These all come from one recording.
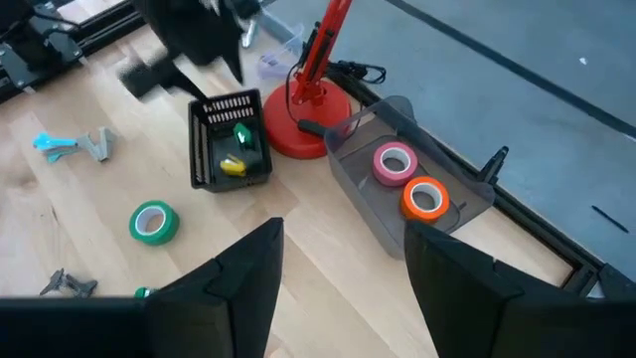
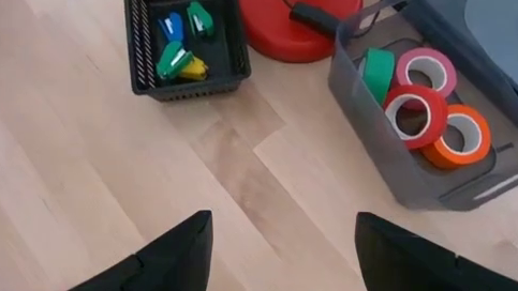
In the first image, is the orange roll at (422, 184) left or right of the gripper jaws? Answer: Right
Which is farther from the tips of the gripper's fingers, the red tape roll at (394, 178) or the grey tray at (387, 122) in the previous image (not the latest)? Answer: The grey tray
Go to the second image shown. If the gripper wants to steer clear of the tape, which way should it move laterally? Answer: Left
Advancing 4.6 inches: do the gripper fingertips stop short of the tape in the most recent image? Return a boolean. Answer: True
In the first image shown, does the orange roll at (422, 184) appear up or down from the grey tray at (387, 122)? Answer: Down
